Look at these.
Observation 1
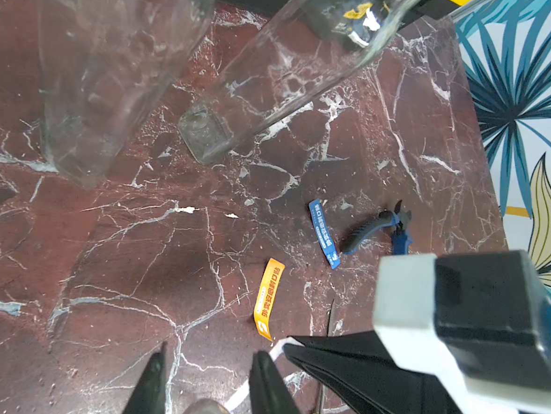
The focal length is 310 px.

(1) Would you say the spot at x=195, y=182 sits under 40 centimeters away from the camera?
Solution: yes
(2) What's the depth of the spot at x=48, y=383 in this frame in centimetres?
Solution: approximately 21 centimeters
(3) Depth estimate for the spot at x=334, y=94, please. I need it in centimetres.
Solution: approximately 48 centimeters
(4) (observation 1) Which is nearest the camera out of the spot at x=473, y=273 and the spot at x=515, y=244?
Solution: the spot at x=473, y=273
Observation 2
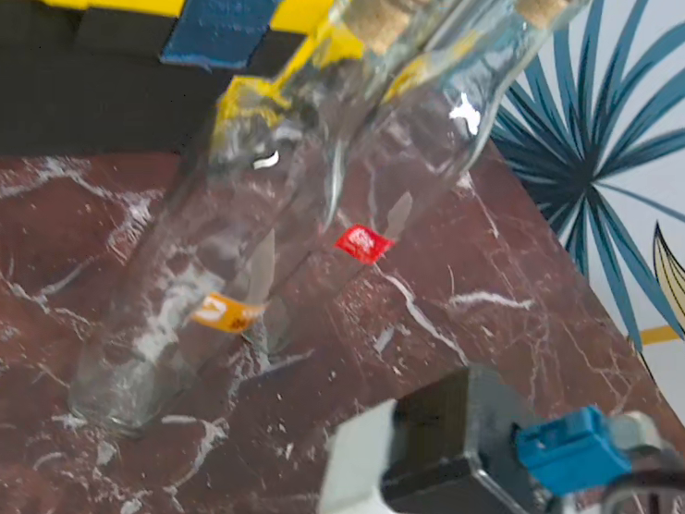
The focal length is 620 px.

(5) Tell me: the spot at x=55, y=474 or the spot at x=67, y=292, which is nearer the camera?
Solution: the spot at x=55, y=474
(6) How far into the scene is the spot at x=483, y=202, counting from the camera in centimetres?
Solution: approximately 75 centimeters
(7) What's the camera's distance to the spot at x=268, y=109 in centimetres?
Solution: approximately 22 centimeters
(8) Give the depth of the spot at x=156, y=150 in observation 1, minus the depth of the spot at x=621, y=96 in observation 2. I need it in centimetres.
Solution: -51 centimeters
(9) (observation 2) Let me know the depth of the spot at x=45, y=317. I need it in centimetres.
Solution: approximately 34 centimeters
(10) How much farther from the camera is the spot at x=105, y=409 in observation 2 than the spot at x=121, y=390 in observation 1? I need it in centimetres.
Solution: 8 centimeters
